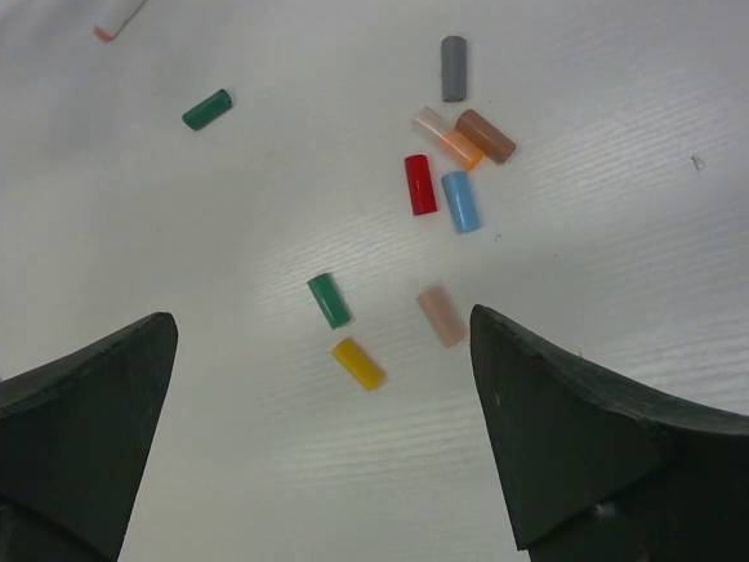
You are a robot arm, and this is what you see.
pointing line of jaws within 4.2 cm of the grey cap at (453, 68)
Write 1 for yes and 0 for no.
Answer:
0
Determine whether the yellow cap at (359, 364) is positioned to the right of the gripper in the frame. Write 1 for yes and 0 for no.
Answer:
1
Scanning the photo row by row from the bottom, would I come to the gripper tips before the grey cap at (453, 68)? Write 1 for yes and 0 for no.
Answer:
1.
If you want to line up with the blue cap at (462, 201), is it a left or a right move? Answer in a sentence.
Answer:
The lateral correction needed for the blue cap at (462, 201) is to the right.
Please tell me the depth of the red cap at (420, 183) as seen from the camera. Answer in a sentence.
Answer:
The depth of the red cap at (420, 183) is 26.3 cm.
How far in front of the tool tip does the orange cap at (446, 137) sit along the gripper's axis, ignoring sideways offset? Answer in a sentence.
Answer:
The forward distance from the fingertips along the gripper's pointing direction to the orange cap at (446, 137) is 12.9 cm.
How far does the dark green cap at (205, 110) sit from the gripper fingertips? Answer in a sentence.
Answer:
From the end effector fingertips to the dark green cap at (205, 110) it is 20.5 cm.
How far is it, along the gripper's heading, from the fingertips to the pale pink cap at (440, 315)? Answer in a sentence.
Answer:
The remaining forward travel before the fingers are even with the pale pink cap at (440, 315) is 6.5 cm.
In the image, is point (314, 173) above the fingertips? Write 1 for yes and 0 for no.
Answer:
1.
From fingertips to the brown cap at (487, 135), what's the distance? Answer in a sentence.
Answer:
The Euclidean distance from the gripper fingertips to the brown cap at (487, 135) is 14.8 cm.
